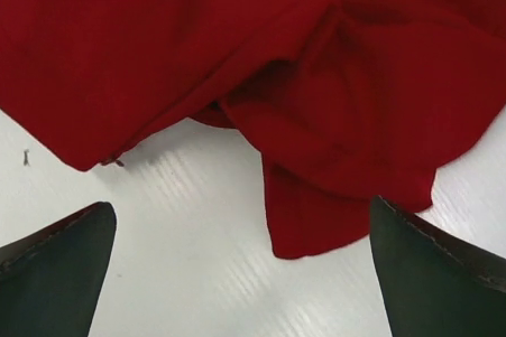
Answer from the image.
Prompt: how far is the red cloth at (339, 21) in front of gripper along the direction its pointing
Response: 143 mm forward.

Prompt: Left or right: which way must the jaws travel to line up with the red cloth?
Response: I'd say right.

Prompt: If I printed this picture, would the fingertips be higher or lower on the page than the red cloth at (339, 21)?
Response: In the picture, the fingertips appear lower than the red cloth at (339, 21).

